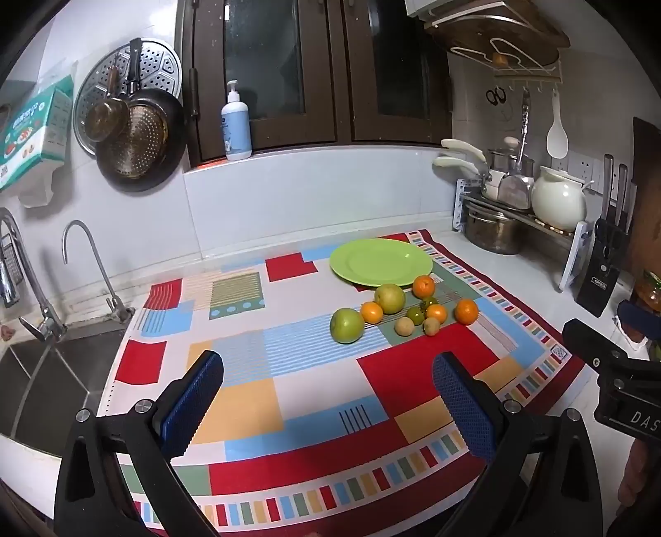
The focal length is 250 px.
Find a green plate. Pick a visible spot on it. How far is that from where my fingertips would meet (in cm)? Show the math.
Where the fingertips would meet: at (327, 346), depth ≈ 13.1 cm
Green plate: at (366, 262), depth ≈ 55.5 cm
Forward = object depth - fingertip depth = 55.5 - 13.1 = 42.4 cm
Right of the fingertips ≈ 8.6 cm
Down from the fingertips ≈ -7.5 cm
Total distance = √(forward² + right² + down²) = √(42.4² + 8.6² + (-7.5)²) = 43.9 cm
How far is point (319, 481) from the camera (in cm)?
18.9
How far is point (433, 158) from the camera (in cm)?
60.8
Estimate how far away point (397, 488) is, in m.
0.173
